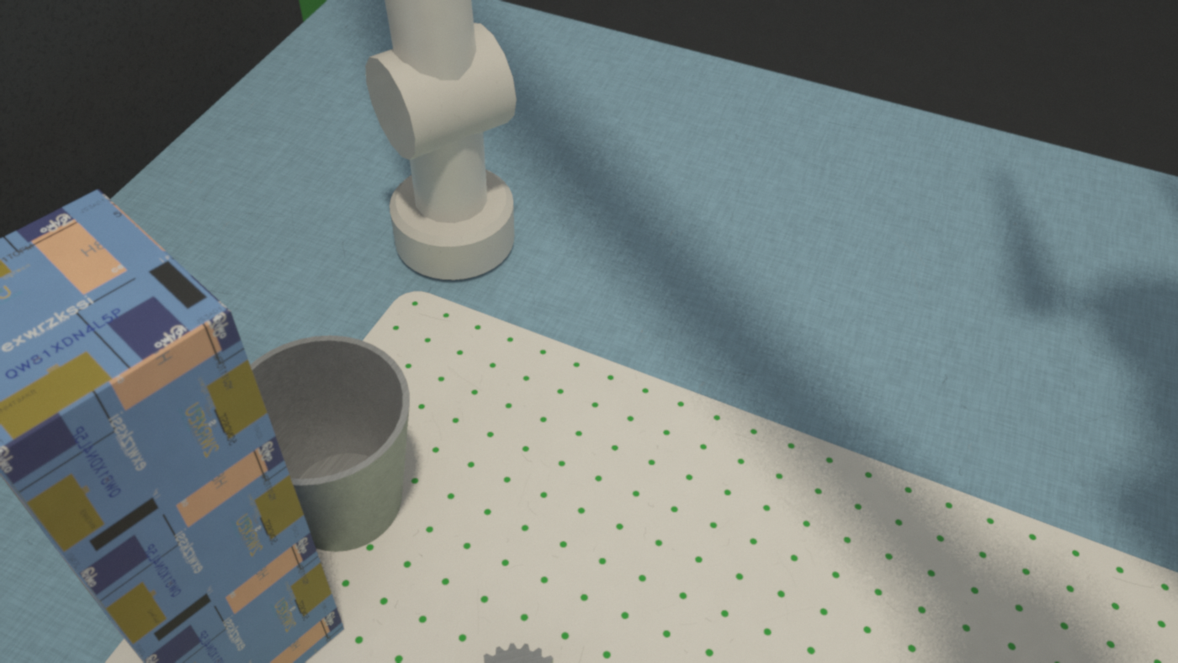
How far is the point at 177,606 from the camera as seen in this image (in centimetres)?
35.1

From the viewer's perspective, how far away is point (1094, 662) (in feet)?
1.493

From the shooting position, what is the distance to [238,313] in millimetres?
578

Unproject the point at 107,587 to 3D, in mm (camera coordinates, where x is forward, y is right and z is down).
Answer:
(318, -151, 80)

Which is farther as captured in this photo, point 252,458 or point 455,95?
point 455,95

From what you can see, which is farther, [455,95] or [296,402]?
[455,95]

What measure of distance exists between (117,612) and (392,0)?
0.981 feet

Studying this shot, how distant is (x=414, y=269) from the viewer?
598 mm

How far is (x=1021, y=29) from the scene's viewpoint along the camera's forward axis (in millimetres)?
2490

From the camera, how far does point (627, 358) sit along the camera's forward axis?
565mm

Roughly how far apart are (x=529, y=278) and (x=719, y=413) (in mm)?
144

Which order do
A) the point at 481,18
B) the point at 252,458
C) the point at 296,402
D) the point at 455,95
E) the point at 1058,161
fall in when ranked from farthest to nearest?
the point at 481,18
the point at 1058,161
the point at 455,95
the point at 296,402
the point at 252,458

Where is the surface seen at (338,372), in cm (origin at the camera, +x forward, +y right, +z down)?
(47.5, -11.7, 1.9)

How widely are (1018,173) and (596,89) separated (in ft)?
0.964

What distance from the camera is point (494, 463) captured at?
1.687ft

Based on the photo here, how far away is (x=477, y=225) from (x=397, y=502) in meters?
0.175

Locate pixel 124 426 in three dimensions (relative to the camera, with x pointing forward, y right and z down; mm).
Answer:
(285, -131, 27)

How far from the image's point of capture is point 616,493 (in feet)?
1.656

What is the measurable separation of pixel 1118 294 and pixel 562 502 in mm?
364

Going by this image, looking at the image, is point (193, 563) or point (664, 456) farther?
point (664, 456)

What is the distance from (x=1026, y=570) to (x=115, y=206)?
42.2cm

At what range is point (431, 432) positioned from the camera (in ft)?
1.724

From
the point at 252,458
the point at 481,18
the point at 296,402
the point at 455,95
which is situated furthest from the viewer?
the point at 481,18
